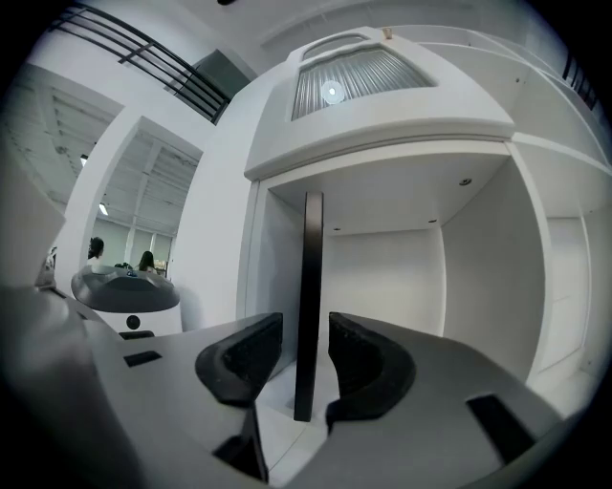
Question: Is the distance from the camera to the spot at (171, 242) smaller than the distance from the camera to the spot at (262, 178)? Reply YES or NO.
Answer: NO

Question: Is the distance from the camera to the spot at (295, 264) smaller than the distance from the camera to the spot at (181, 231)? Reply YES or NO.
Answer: YES

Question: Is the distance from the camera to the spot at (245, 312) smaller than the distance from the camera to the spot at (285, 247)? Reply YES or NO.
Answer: YES

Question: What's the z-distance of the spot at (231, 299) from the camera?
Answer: 52.3 cm from the camera.

